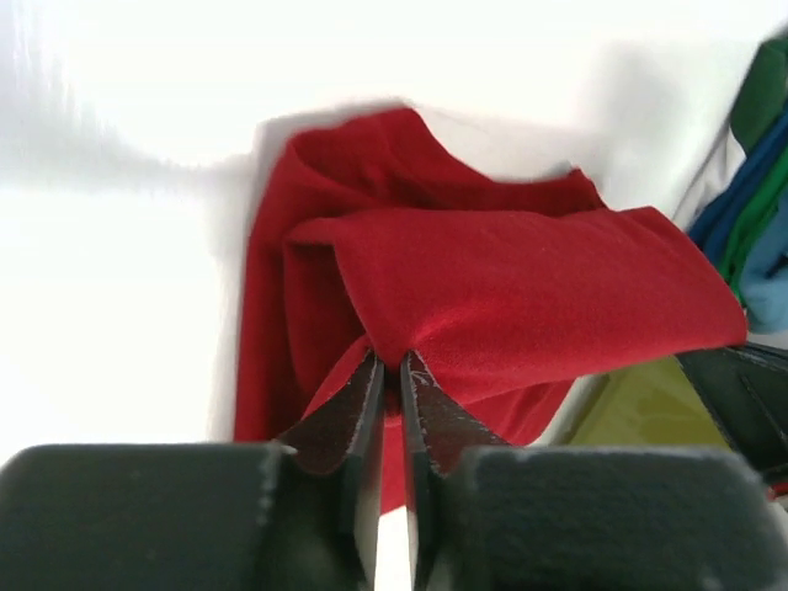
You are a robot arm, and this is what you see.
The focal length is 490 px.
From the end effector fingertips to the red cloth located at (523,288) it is 7.0 centimetres.
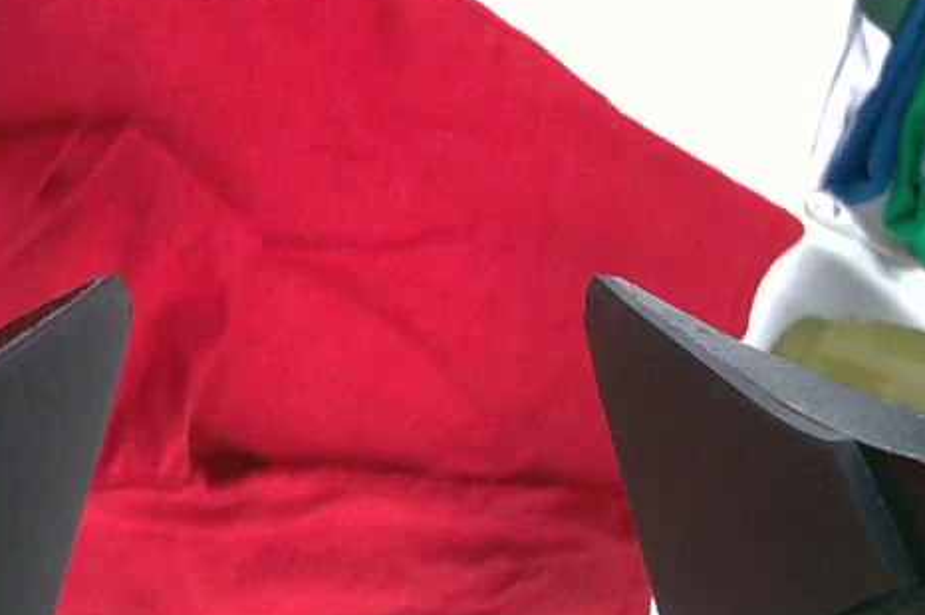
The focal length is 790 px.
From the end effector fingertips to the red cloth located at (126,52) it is 16.2 centimetres.
